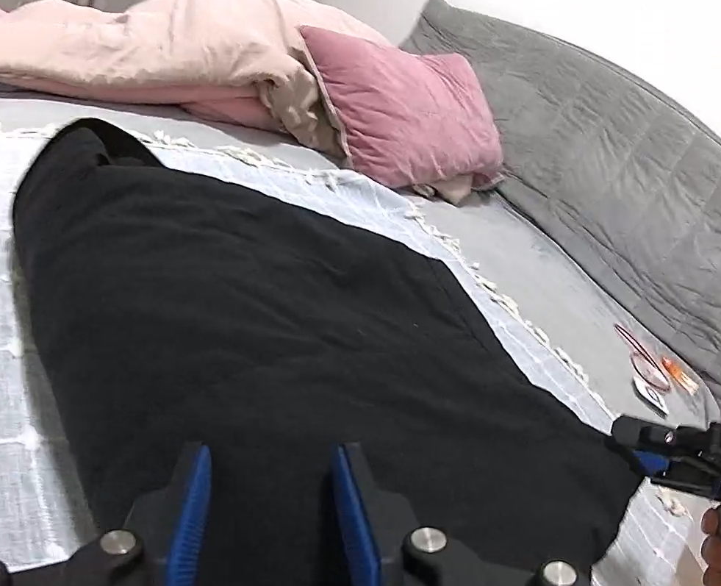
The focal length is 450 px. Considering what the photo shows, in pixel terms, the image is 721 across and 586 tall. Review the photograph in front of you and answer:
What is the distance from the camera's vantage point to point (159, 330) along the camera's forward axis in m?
0.15

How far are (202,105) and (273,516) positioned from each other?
2.691 ft

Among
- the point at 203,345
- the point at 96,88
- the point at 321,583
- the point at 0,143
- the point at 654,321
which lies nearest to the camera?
the point at 321,583

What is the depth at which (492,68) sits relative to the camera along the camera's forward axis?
143.6 cm

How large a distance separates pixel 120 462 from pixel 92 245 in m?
0.11

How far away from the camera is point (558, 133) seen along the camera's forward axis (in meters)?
1.28

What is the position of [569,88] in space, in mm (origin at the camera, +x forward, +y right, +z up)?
(1261, 701, 671)

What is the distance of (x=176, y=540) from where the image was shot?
0.232 feet

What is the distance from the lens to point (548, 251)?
130.4 cm

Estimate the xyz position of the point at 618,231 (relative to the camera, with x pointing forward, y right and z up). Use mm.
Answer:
(1155, 753, 194)

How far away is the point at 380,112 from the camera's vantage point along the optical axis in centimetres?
88.2

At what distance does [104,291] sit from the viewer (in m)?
0.17

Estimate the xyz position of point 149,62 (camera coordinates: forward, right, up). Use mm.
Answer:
(660, -343, 418)

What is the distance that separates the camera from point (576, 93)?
1243 millimetres

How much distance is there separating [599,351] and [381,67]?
0.73m

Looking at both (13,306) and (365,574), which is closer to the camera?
(365,574)

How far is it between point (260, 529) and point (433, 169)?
97.1 centimetres

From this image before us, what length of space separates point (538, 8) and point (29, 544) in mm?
1897

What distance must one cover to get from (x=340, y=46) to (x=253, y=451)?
35.85 inches

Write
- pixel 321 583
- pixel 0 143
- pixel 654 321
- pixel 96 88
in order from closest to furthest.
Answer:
pixel 321 583 < pixel 0 143 < pixel 96 88 < pixel 654 321

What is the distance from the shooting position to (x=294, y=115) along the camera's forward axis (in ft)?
2.75

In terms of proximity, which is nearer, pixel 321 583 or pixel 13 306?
pixel 321 583

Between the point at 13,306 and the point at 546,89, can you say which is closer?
the point at 13,306
